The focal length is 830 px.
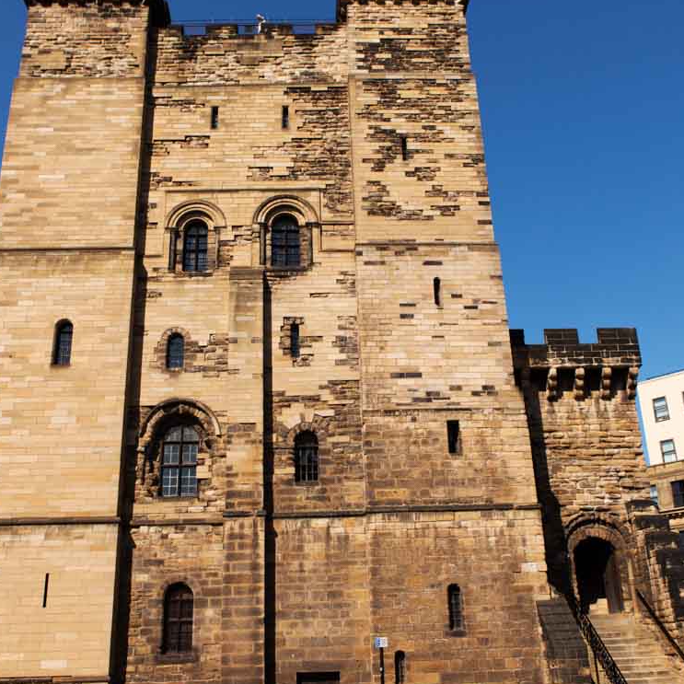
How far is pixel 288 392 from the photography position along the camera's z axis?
18.7m

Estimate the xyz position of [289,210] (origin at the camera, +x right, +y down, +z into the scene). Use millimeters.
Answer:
(-1301, -3263, 20578)

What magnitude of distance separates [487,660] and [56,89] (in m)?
16.9

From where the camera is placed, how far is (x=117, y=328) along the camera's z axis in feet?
60.9

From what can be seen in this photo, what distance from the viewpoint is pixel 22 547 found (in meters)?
16.7

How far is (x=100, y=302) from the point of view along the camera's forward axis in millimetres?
18835

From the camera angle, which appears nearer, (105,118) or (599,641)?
(599,641)

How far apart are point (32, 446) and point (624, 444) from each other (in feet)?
44.8

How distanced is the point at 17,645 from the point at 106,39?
15.0 m

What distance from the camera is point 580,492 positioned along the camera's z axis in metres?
19.7

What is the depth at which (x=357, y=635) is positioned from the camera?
16.9 meters

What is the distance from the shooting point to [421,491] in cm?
1769

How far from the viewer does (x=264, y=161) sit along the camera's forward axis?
68.8 feet

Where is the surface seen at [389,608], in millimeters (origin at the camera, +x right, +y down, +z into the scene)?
(953, 5303, 16703)

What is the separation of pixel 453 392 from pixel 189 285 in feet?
21.8

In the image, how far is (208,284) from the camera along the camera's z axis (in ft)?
64.5

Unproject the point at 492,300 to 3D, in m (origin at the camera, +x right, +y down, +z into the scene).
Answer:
(3.52, -0.97, 19.47)

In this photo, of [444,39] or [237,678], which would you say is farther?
[444,39]

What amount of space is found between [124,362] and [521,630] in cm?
1001

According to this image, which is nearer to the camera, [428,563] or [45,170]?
[428,563]

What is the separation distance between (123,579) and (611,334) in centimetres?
1305
